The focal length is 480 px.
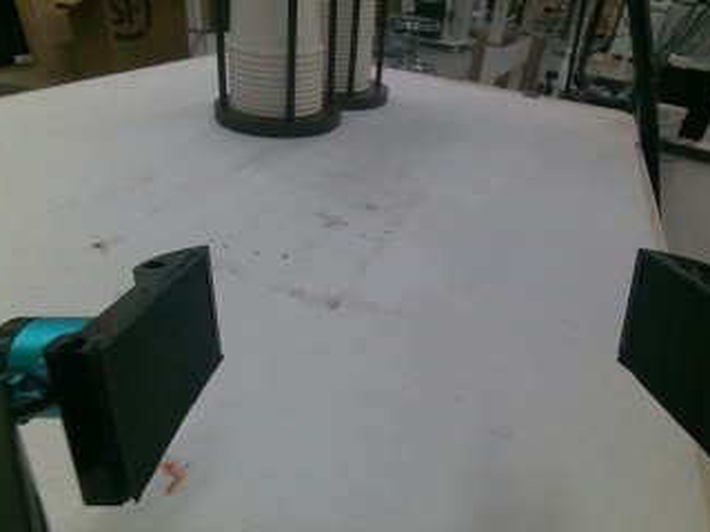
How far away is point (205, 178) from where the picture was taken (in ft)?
1.010

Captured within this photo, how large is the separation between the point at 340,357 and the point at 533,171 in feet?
0.841

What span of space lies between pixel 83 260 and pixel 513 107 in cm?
46.3

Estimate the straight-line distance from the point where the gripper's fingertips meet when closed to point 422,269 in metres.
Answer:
0.127

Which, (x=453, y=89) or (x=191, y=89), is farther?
(x=453, y=89)

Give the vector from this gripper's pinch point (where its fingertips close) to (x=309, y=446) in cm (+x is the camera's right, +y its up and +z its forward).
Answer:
(-2.8, -4.8, 3.6)

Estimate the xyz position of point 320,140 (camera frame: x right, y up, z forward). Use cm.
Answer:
(-2.7, 9.9, 38.2)

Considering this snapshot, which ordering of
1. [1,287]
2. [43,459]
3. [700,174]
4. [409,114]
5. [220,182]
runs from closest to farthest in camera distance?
[43,459], [1,287], [220,182], [409,114], [700,174]

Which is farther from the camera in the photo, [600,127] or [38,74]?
[38,74]

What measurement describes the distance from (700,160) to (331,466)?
287.2 centimetres

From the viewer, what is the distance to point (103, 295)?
0.203 meters

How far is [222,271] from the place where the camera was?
8.81 inches

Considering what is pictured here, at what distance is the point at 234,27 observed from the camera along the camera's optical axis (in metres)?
0.364

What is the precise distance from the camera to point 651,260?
0.292 ft

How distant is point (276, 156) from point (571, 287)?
218mm

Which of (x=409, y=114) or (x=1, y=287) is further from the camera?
(x=409, y=114)

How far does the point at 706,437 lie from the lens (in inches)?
2.92

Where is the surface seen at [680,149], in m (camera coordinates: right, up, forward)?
(1.653, 0.592, 2.362)

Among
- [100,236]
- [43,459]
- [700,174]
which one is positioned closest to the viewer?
[43,459]

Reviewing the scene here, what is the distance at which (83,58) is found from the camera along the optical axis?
7.745ft

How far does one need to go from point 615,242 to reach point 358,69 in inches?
11.45

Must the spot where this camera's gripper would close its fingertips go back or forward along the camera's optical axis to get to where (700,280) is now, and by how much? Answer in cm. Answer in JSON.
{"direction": "back", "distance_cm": 3.5}

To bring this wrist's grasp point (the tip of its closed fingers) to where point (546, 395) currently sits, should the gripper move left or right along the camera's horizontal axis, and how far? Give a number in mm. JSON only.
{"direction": "right", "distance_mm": 56}

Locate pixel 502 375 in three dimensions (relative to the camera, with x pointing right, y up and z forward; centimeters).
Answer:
(5.6, -4.2, 18.1)

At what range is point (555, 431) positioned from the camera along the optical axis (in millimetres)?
160

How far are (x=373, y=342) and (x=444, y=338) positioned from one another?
0.098 ft

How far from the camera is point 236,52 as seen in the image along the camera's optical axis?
14.45 inches
